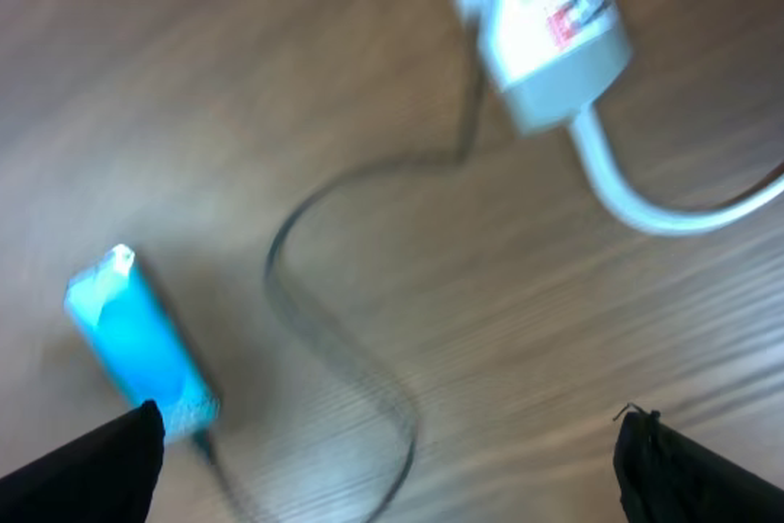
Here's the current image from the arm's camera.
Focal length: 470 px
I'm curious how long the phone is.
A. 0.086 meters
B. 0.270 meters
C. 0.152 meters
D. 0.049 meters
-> C
